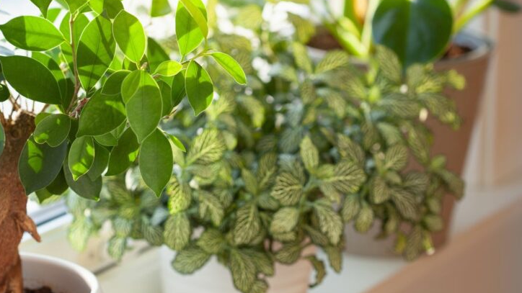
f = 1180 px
the beige planter at 442,138 width:
0.20 m
the beige planter at 442,138 range from camera:
1.00 m
camera range to the rim of white pot at 24,255:
0.75 m
